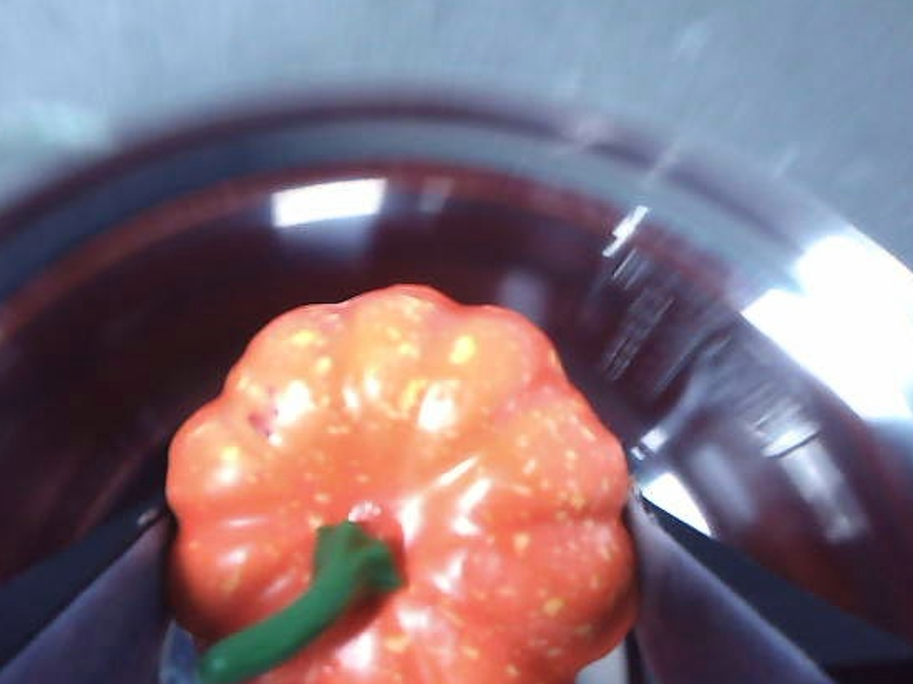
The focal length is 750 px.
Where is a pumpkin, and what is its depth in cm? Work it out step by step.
Position in the image: (422, 449)
Edges: (176, 535), (621, 518)
Span in pixels = √((621 − 176)² + (535 − 518)²) = 445 px
Actual span ≈ 7.1 cm
Distance = focal length × actual span ÷ span in pixels = 750 × 7.1 ÷ 445 = 12.0 cm
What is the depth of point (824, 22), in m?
0.38
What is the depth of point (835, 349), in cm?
16.1
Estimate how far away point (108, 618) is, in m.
0.10
